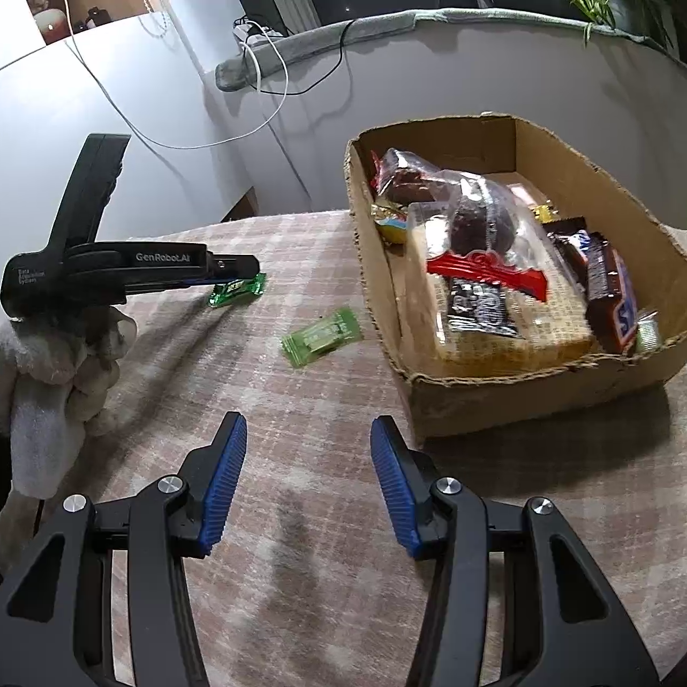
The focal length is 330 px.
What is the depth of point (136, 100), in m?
0.412
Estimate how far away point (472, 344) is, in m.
0.110
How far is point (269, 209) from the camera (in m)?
0.793
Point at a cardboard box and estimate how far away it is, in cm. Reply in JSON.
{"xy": [500, 146], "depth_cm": 22.9}
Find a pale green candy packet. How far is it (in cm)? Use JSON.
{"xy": [337, 330], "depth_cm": 19.4}
